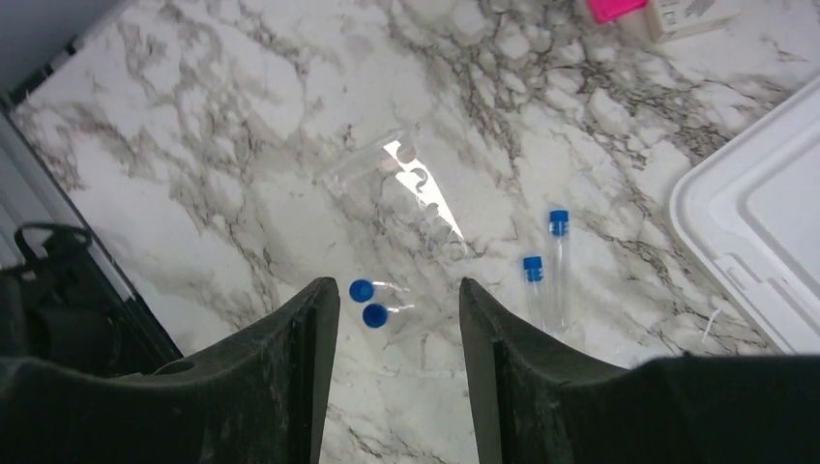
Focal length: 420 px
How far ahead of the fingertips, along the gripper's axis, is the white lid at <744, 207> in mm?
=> 108 mm.
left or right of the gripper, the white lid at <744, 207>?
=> Right.
